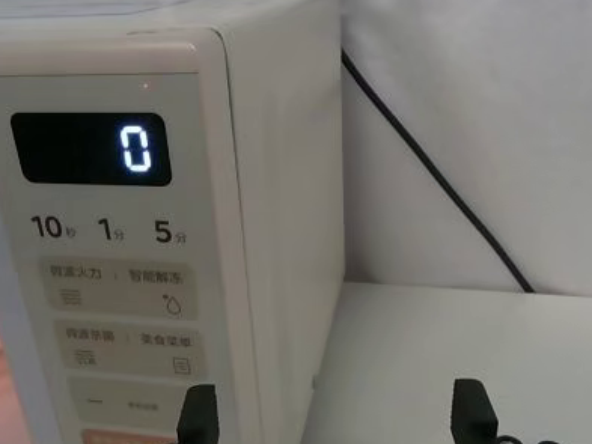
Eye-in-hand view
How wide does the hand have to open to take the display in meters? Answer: 0.023 meters
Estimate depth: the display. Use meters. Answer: 0.186 meters
